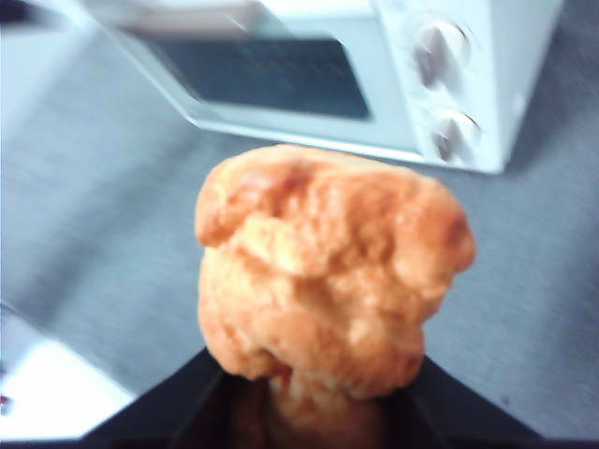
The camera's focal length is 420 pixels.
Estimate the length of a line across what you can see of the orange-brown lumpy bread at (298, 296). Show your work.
Actual size ≈ 4.6 cm
Opposite edges: (199, 296), (444, 296)
Size in pixels = 444 − 199 = 245 px
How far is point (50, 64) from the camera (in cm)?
82.0
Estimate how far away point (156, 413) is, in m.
0.072
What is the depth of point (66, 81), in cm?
76.9
